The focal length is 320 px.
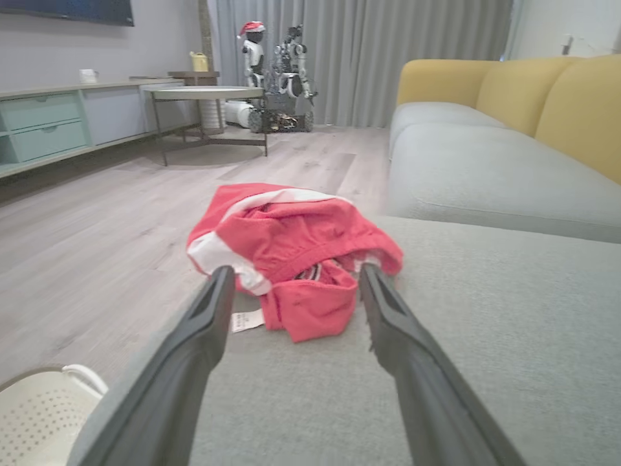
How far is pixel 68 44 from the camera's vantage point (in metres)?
1.959

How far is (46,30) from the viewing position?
5.927 feet

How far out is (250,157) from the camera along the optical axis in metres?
2.323

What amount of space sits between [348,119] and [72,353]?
11.846ft

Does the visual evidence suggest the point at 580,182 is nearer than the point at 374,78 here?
Yes

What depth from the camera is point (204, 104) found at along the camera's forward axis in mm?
3040

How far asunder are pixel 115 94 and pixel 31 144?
0.681 m

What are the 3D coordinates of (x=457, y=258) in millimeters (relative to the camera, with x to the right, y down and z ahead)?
(180, 32, 392)

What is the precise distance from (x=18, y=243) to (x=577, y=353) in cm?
161.2

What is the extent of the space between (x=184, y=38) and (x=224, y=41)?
757 mm

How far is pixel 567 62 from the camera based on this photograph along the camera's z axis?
1.420 meters

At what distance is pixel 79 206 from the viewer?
4.768 feet

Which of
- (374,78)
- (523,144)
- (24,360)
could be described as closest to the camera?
(24,360)

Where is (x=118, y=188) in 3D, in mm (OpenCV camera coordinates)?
(-1060, -250, 1697)

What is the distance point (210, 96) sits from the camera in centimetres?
195.8

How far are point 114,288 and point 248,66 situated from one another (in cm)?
315.4

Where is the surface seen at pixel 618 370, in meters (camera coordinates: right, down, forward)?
(0.244, 0.108, 0.244)

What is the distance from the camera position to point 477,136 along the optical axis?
1220mm

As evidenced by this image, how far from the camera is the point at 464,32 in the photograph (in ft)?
10.501

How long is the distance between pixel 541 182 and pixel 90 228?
1533mm

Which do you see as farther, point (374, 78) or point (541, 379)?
point (374, 78)

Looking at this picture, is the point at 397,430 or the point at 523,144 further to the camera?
the point at 523,144

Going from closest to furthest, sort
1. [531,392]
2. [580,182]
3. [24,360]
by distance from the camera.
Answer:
[531,392] → [24,360] → [580,182]
